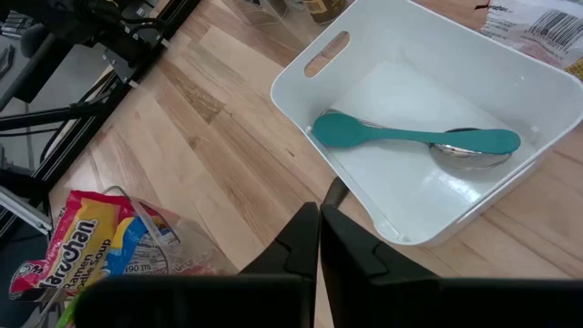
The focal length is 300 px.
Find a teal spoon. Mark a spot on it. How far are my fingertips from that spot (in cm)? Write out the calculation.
Where the fingertips would meet: pixel (320, 216), depth ≈ 10.9 cm
Teal spoon: pixel (341, 131), depth ≈ 30.3 cm
Ahead = object depth - fingertip depth = 30.3 - 10.9 = 19.4 cm
Right of the fingertips ≈ 4.0 cm
Down from the fingertips ≈ -5.4 cm
Distance = sqrt(ahead^2 + right^2 + down^2) = sqrt(19.4^2 + 4.0^2 + (-5.4)^2) = 20.5 cm
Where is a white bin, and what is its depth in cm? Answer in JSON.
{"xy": [422, 76], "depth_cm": 29.4}
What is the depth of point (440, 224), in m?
0.241
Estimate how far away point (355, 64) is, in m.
0.310
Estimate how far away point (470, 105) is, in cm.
26.0
